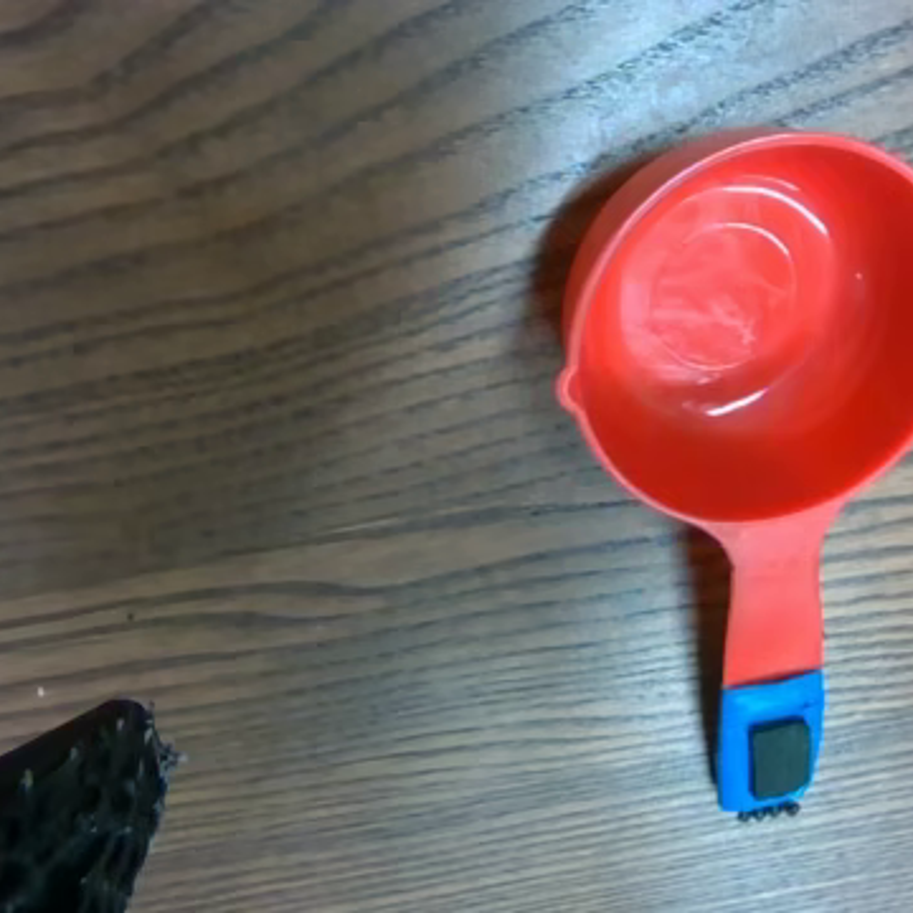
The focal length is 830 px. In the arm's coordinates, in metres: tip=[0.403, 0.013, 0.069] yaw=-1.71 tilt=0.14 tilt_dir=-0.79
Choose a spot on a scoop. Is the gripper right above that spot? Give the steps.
Scoop: at (777, 315)
Spot straight below the gripper: (526, 498)
Error right in the picture ≈ 0.045 m
Error up in the picture ≈ 0.038 m
Picture right, in the arm's axes = (cos(yaw), sin(yaw)) = (cos(-1.71), sin(-1.71)) = (-0.139, -0.990)
Picture up, in the arm's axes = (-sin(yaw), cos(yaw)) = (0.990, -0.139)
Move = error right · picture right + error up · picture up = 0.045 · (-0.139, -0.990) + 0.038 · (0.990, -0.139) = (0.031, -0.050) m
Goal = tip + move = (0.403, 0.013) + (0.031, -0.050) = (0.434, -0.037) m
Length of the move = √(0.031² + (-0.050)²) = 0.059 m
Lined up (within 0.02 m)? 0.059 ≥ 0.02, so no
